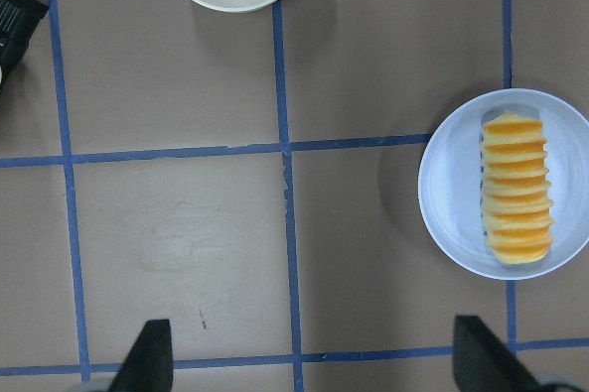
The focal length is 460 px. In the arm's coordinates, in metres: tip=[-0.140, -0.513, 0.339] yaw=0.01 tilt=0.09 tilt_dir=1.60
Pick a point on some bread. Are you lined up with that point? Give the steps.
Bread: pixel (516, 203)
Spot straight below the gripper: (288, 205)
Offset right in the image ≈ 0.226 m
Offset up in the image ≈ 0.003 m
Image right, in the arm's axes = (cos(yaw), sin(yaw)) = (cos(0.01), sin(0.01)) = (1.000, 0.010)
Image up, in the arm's axes = (-sin(yaw), cos(yaw)) = (-0.010, 1.000)
Move = offset right × image right + offset up × image up = 0.226 × (1.000, 0.010) + 0.003 × (-0.010, 1.000) = (0.226, 0.005) m
New position = tip + move = (-0.140, -0.513) + (0.226, 0.005) = (0.086, -0.508) m
Distance to move = √(0.226² + 0.005²) = 0.226 m
Lined up (within 0.02 m)? 0.226 ≥ 0.02, so no
